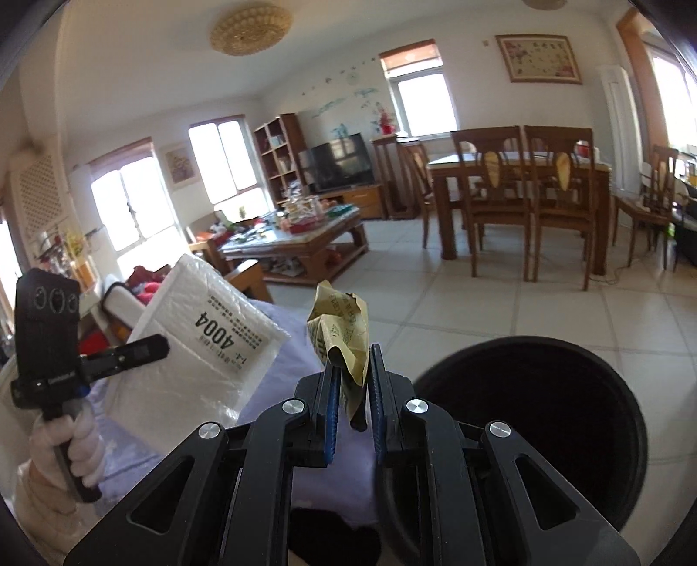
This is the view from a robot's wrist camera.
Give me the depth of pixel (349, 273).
2.29 meters

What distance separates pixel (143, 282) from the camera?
2.15 meters

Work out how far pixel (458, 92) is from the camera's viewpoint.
2.41 meters

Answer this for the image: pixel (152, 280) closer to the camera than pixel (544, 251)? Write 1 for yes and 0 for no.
0

